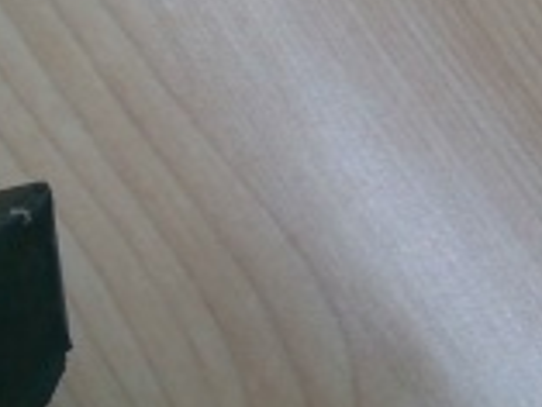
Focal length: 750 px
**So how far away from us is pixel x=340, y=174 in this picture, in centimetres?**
Close to 18.9cm.

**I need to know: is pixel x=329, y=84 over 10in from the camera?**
No

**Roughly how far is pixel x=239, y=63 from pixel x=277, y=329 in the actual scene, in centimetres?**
Somewhere around 6.8cm.

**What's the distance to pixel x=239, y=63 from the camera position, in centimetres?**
The depth is 19.5cm.

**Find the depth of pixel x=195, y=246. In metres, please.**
Roughly 0.185m.

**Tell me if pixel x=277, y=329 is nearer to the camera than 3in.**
No

